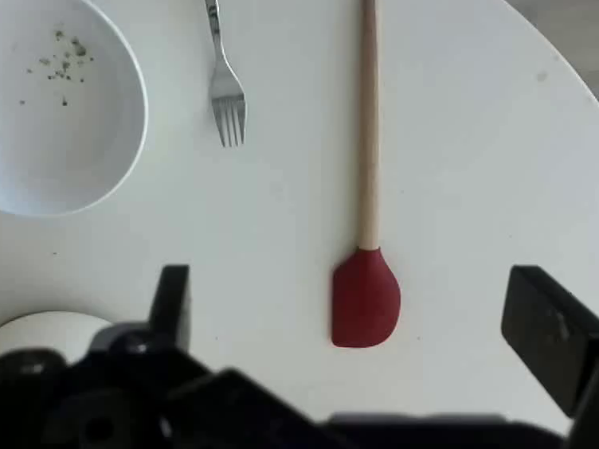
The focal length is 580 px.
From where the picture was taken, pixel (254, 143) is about 49.1 centimetres away.
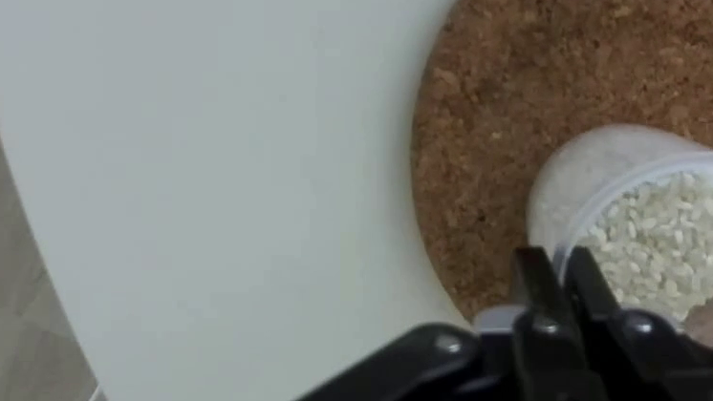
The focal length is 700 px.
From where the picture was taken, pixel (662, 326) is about 12.2 centimetres away.
